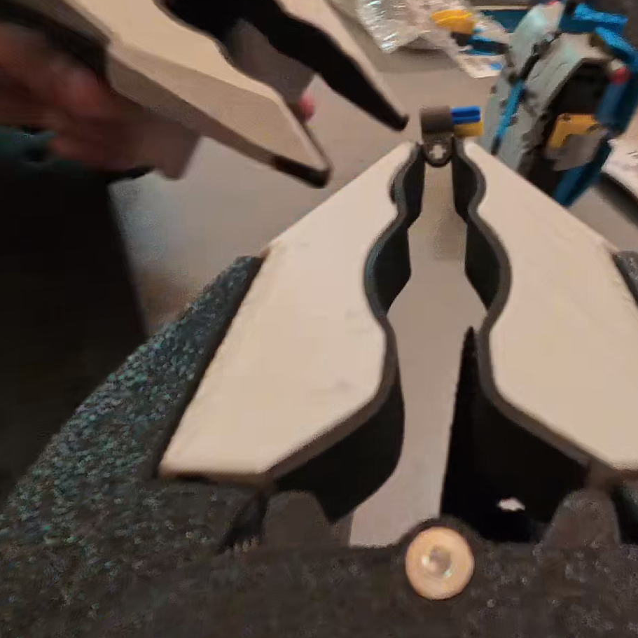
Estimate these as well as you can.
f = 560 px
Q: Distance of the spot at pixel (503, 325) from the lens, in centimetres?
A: about 7.9 centimeters
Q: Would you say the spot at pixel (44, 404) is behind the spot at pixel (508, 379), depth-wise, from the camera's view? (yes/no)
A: yes
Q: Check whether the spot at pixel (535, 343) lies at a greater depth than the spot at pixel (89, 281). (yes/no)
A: no
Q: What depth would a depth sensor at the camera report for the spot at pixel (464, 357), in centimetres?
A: about 26.0 centimeters
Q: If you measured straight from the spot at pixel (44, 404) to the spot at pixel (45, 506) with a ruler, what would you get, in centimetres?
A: about 15.2 centimeters
